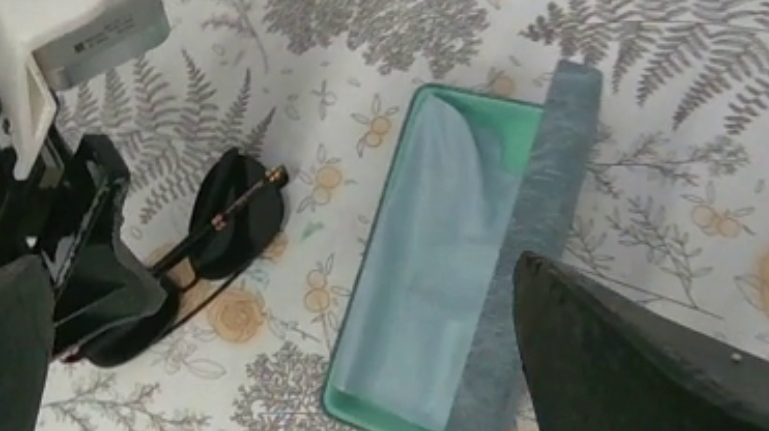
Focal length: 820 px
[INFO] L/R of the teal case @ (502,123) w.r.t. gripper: right
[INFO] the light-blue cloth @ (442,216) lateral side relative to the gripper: right
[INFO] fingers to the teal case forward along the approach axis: 17.4 centimeters
